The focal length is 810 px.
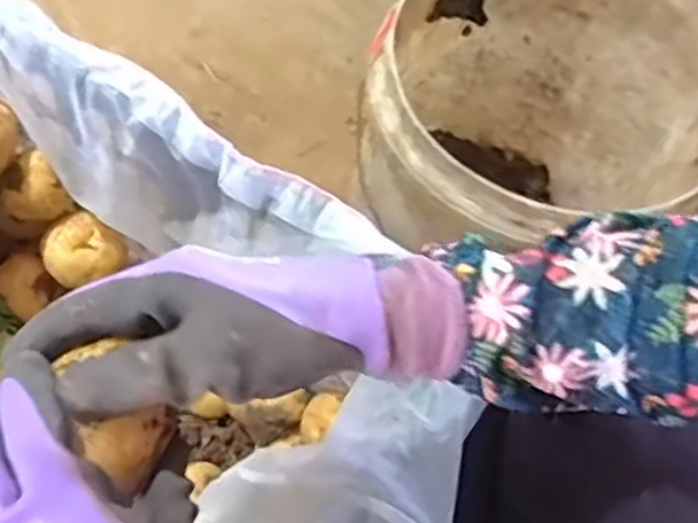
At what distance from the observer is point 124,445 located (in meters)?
0.302

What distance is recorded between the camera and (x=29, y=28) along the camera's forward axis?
1.784ft

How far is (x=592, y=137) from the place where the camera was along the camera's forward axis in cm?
83.9

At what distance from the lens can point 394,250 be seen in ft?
1.700

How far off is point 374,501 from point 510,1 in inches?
19.58

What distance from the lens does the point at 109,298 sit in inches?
12.16

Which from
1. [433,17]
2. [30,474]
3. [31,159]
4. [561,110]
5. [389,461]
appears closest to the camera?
[30,474]

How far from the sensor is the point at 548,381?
0.336 metres

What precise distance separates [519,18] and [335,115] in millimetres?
214

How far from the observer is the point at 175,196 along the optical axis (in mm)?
586

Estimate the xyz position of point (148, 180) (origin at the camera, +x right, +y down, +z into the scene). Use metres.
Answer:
(-0.147, -0.060, 0.585)

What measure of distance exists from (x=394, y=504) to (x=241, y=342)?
170 millimetres

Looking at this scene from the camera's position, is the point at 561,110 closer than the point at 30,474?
No

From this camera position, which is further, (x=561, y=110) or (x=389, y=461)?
(x=561, y=110)

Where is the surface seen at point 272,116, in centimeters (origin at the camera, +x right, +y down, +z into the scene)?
(-8.9, -15.8, 91.7)

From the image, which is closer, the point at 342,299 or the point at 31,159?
the point at 342,299

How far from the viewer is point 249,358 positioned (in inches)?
11.74

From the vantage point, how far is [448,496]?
0.432 metres

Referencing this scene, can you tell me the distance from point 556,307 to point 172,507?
0.533ft

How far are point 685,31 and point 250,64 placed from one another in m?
0.427

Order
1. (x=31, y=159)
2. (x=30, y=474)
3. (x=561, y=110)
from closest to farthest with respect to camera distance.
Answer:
(x=30, y=474) → (x=31, y=159) → (x=561, y=110)

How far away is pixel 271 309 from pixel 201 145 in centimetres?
24.1

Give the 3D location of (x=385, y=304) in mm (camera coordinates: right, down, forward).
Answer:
(11, 17, 322)
